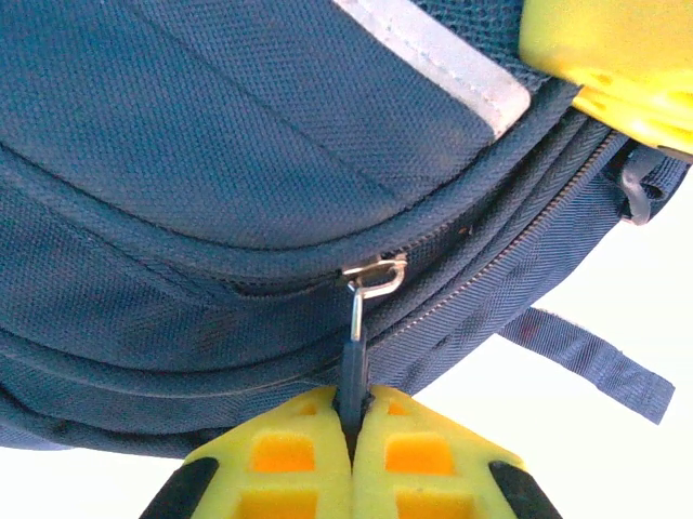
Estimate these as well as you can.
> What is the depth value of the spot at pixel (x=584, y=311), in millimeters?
229 millimeters.
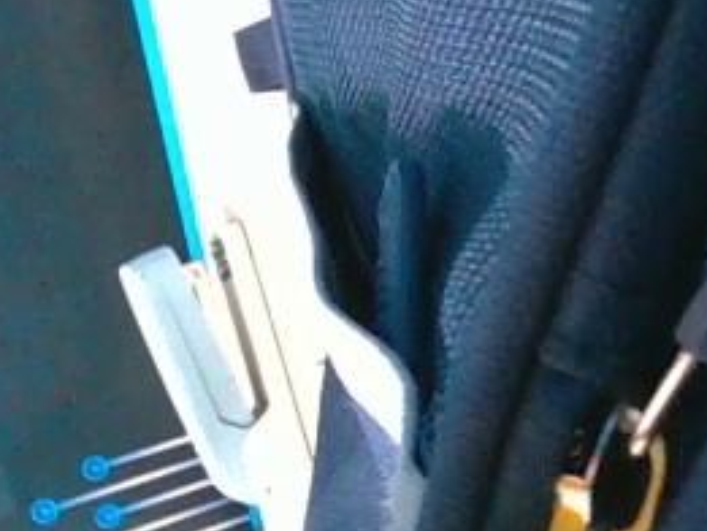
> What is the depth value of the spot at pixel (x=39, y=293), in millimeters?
712 millimeters.
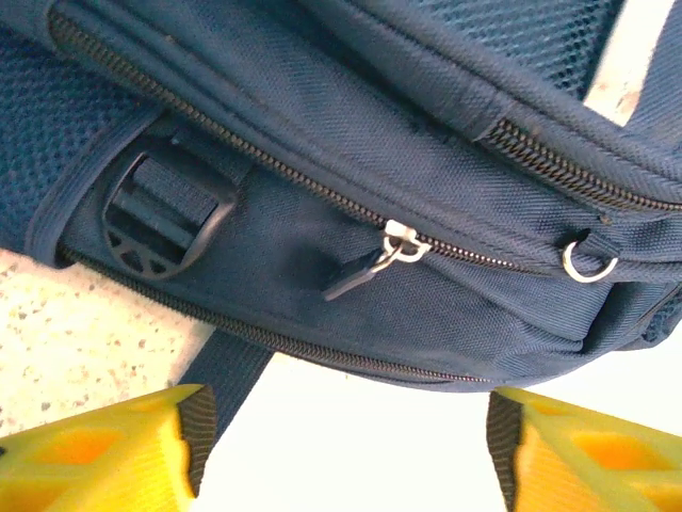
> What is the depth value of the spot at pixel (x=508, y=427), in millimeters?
84 millimeters.
